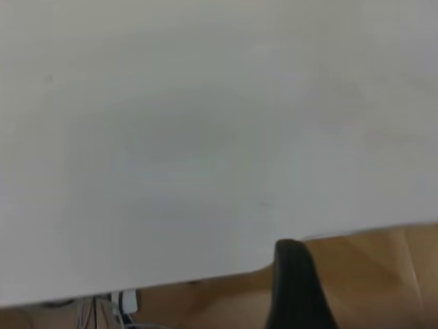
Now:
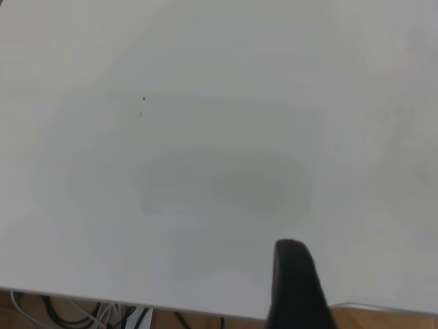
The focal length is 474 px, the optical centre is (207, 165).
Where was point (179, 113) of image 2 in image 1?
[101, 81]
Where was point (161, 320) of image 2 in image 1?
hidden
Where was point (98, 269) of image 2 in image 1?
[58, 267]
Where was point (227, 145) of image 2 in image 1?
[161, 105]
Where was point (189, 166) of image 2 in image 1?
[126, 136]
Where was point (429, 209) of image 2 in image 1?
[374, 124]
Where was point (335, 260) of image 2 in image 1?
[293, 197]
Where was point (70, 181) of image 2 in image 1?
[3, 183]
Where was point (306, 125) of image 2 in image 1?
[237, 65]
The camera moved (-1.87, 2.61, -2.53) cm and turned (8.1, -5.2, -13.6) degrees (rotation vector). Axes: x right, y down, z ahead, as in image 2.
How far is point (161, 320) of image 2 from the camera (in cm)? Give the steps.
Match in image 1: hidden, so can't triangulate
Depth: about 123.2 cm
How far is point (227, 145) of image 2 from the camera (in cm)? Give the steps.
Match in image 1: (161, 105)
Lens distortion: small
With the camera's turn undone = (161, 105) rotated by (-8.1, 5.2, 13.6) degrees = (211, 168)
Disparity in y = 168 - 145 = 23 px
Pixels from centre = 168 - 165 = 3 px
Depth = (focal length * move down - pixels from centre * move ahead) / disparity = (474 * 2.61 - 3 * (-2.53)) / 23 = (1237.14 - (-7.59)) / 23 = 1244.73 / 23 = 54.1 cm
